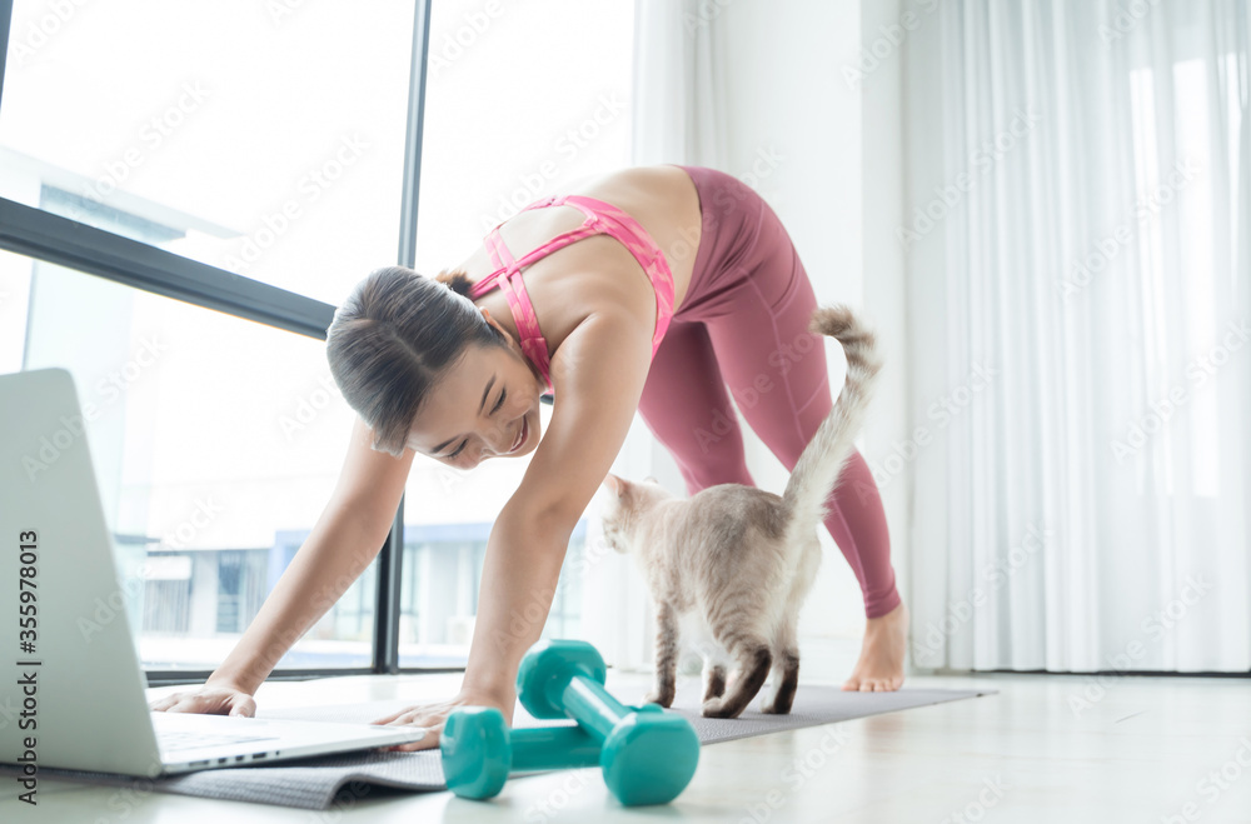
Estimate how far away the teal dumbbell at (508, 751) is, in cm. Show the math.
Endpoints: (440, 754), (600, 754)
Actual span ≈ 11.8 cm
Span in pixels = 600 - 440 = 160 px
Focal length ≈ 960 px
Depth = focal length * actual span / span in pixels = 960 * 11.8 / 160 = 70.8 cm
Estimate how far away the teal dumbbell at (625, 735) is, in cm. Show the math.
Endpoints: (534, 644), (684, 790)
Actual span ≈ 14.9 cm
Span in pixels = sqrt((684 - 534)^2 + (790 - 644)^2) = 209 px
Depth = focal length * actual span / span in pixels = 960 * 14.9 / 209 = 68.4 cm
